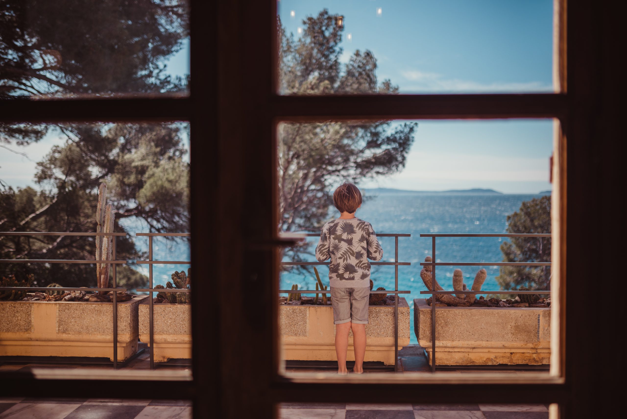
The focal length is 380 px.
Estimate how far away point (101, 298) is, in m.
3.29
